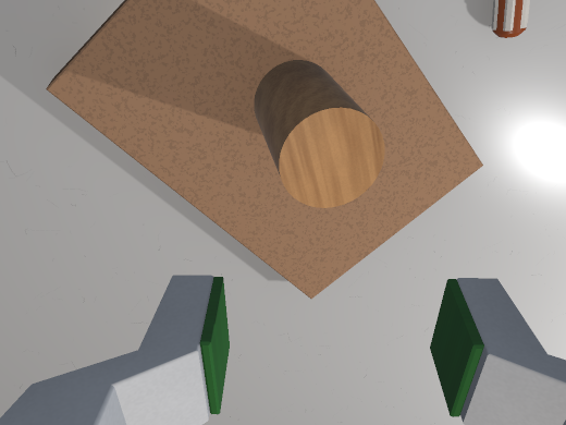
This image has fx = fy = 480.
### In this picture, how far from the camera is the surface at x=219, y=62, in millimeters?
250 millimeters

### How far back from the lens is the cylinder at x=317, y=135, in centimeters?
20.0 centimeters

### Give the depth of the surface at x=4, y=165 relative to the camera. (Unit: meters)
0.277 meters

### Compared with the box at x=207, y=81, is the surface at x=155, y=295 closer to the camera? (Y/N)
N

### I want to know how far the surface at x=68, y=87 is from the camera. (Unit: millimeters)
242 millimeters

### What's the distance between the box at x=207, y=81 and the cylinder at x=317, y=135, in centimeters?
8.5 centimeters

